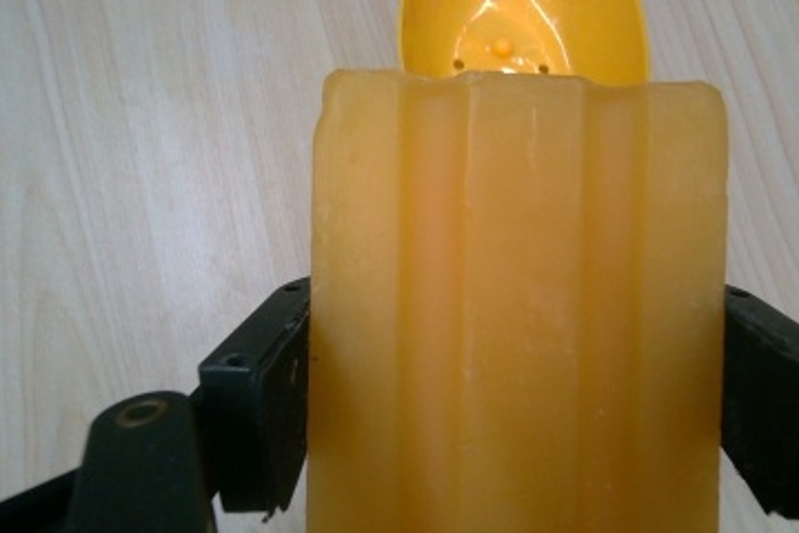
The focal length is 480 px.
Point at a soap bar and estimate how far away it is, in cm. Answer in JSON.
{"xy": [518, 300], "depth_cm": 7.3}
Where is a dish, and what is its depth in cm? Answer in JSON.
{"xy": [522, 34], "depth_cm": 17.5}
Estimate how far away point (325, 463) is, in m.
0.08
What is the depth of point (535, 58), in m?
0.17
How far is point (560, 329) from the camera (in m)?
0.07
